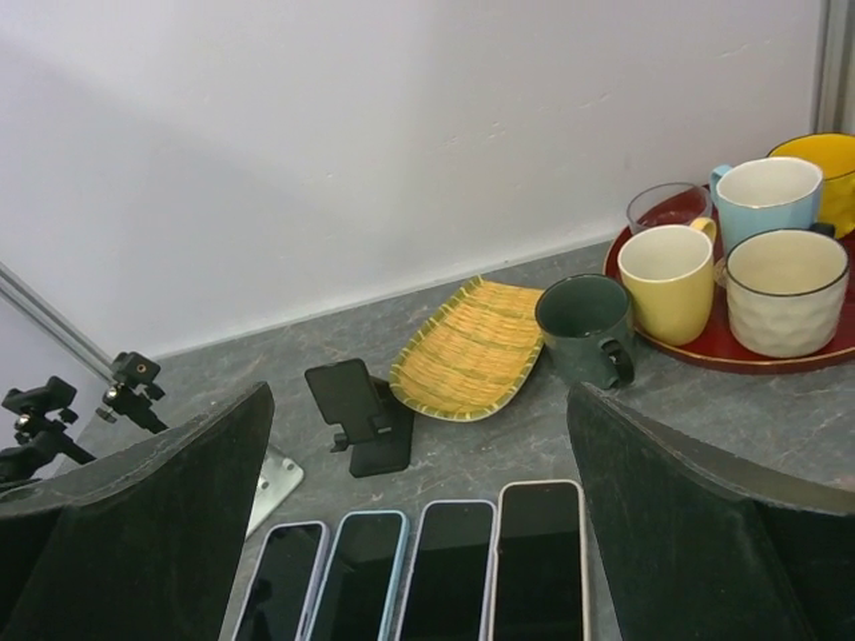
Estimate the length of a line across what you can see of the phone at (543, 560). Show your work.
Real span: about 7.4 cm
Endpoints: (494, 560), (585, 560)
Span in the image = 585 - 494 = 91 px
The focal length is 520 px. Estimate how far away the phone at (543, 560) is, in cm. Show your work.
Depth = focal length * real span / span in the image = 520 * 7.4 / 91 = 42.3 cm
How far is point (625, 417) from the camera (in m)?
0.11
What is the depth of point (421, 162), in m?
0.68
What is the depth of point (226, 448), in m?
0.12
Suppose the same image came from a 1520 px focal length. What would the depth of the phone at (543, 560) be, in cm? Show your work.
Depth = focal length * real span / span in the image = 1520 * 7.4 / 91 = 123.6 cm
